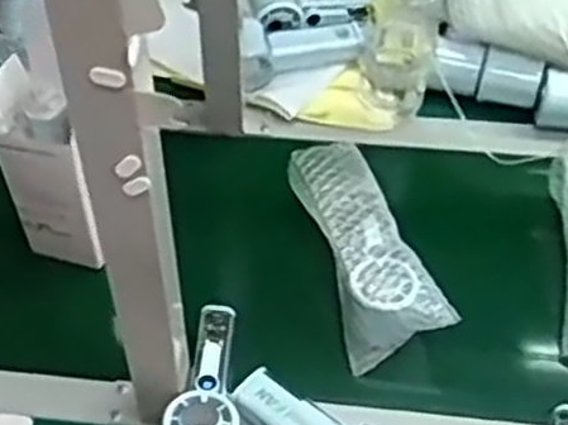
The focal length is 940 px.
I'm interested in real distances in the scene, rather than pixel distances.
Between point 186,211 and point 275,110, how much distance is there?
0.531 ft

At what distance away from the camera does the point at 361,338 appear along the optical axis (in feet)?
2.625

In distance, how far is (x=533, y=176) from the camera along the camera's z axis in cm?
94.2

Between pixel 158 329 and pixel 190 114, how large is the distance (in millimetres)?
380

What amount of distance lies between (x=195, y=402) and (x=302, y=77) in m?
0.442

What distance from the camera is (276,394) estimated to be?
748 millimetres

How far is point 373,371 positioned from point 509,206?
0.259m

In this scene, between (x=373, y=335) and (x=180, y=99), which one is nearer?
(x=373, y=335)

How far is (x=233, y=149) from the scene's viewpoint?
0.984m

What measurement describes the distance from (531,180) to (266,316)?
13.12 inches

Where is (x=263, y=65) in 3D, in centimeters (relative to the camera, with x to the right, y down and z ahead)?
(-2.2, -15.4, 98.9)

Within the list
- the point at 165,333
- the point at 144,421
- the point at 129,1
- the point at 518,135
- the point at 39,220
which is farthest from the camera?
the point at 518,135

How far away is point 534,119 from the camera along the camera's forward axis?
98.0 cm

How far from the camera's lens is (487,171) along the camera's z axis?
95.5cm

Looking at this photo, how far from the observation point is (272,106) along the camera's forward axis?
38.86 inches

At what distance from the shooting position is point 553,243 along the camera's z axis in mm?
956

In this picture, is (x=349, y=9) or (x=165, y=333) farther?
(x=349, y=9)

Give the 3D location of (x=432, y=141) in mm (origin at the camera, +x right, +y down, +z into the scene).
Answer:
(152, -73, 983)

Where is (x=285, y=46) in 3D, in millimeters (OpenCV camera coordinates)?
(1, -176, 1004)

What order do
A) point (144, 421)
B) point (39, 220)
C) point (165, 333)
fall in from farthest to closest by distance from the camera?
point (39, 220), point (144, 421), point (165, 333)

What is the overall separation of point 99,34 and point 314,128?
538mm

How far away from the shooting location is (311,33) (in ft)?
3.359

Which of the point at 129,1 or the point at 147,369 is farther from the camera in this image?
the point at 147,369
